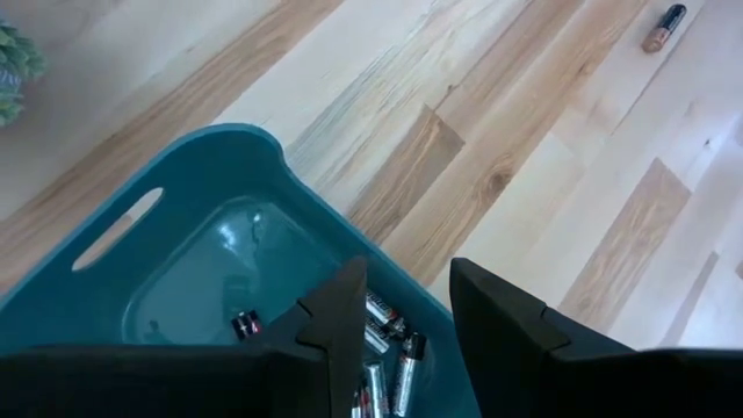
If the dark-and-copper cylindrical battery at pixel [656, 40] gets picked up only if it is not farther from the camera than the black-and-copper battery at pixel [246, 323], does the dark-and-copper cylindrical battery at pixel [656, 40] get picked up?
no
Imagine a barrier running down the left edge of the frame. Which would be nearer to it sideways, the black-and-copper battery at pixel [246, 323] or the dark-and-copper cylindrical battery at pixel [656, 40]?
the black-and-copper battery
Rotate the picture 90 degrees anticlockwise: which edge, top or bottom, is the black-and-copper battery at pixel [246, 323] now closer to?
bottom
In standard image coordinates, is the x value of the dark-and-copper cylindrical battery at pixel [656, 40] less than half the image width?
no
